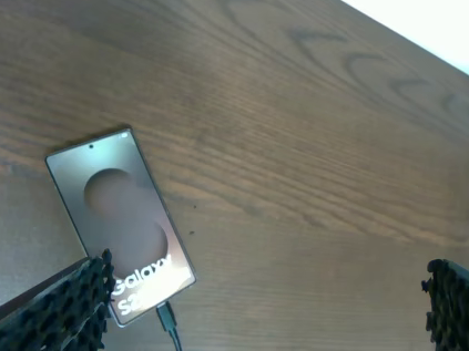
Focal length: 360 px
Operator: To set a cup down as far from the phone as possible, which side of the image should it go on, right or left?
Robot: right
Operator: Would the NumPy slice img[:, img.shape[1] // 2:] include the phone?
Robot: no
